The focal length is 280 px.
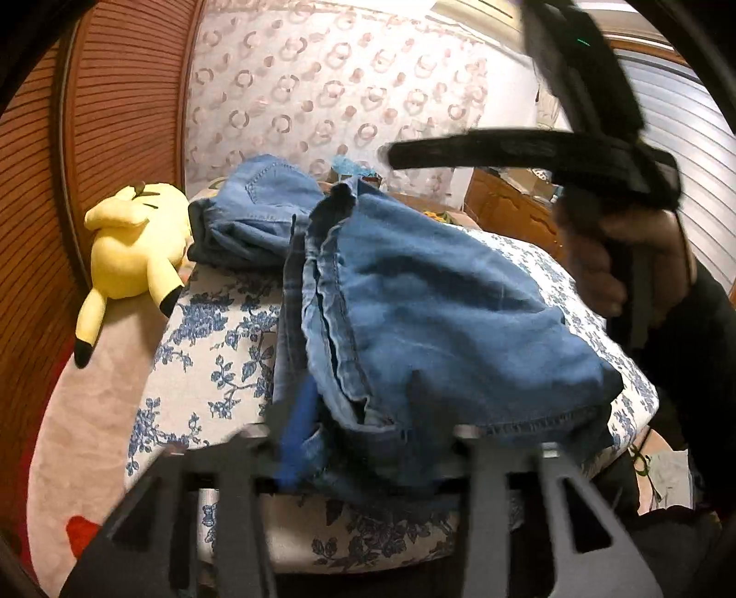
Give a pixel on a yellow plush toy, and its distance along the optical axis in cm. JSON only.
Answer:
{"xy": [134, 244], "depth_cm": 38.6}

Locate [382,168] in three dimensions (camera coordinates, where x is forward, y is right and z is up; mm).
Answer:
(1946, 158, 1041)

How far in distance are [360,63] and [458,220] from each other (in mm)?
1317

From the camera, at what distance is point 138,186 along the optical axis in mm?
487

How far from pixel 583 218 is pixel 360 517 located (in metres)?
0.207

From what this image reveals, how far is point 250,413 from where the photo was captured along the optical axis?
167mm

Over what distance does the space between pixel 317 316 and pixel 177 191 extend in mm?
712

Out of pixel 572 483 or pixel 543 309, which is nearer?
pixel 572 483

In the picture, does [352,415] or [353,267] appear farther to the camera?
[353,267]

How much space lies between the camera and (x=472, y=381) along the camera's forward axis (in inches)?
6.10

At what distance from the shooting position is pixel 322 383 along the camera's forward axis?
13.3 cm

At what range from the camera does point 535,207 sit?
1454 mm

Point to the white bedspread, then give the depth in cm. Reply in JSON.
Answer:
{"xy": [216, 368], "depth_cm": 18.5}

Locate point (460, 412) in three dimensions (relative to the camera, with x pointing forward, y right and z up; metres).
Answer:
(0.139, 0.053, -0.056)

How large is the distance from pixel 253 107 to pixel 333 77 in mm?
584

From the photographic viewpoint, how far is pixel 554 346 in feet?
0.575

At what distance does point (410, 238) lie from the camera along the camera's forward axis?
21.9 cm

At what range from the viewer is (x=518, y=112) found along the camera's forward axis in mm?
1686

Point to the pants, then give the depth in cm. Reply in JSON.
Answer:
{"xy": [413, 295], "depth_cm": 19.3}
